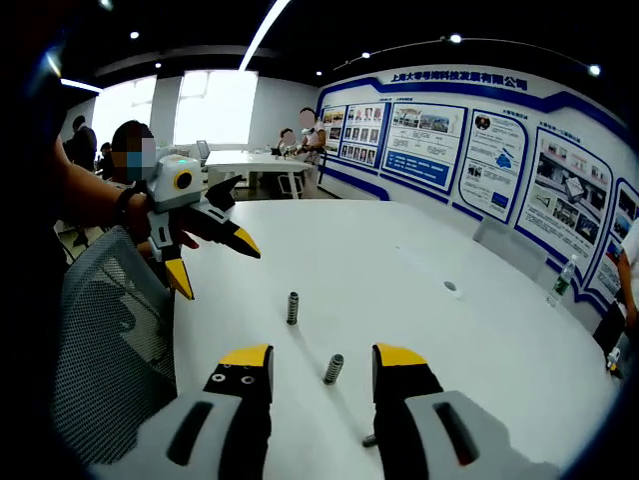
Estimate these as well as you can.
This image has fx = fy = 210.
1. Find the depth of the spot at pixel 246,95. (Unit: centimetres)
330.9 cm.
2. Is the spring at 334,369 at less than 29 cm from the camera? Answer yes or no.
Yes.
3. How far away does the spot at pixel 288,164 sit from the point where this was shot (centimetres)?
212.7 cm.
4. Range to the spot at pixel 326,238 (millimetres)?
602 mm.
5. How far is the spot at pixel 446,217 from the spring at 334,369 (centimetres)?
238.3 cm.
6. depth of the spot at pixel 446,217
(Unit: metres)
2.090 m.
